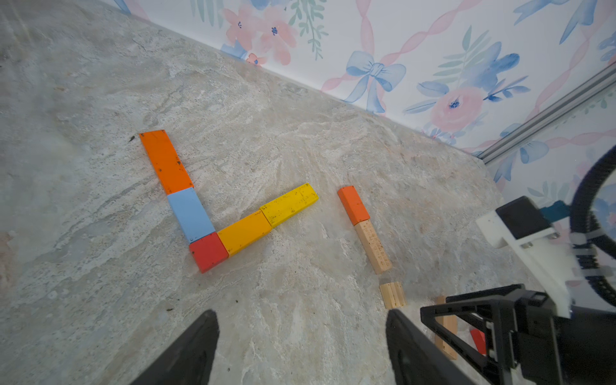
The surface at (x=438, y=230) — depth?
1) 0.250 meters
2) 0.429 meters
2
The surface at (x=52, y=294) — depth?
1) 0.492 meters
2) 0.182 meters
3) 0.299 meters
4) 0.810 meters
2
The surface at (x=310, y=192) — depth?
1) 0.152 meters
2) 0.325 meters
3) 0.692 meters
4) 0.071 meters
2
The surface at (x=416, y=134) — depth?
1) 1.256 meters
2) 0.588 meters
2
The surface at (x=56, y=264) — depth?
1) 0.088 meters
2) 0.414 meters
3) 0.191 meters
4) 0.041 meters
3
The surface at (x=270, y=272) — depth?
1) 0.146 meters
2) 0.262 meters
2
From where this photo was taken, how far away is the surface at (x=488, y=323)?
1) 0.082 meters
2) 0.055 meters
3) 0.182 meters
4) 0.122 meters
3
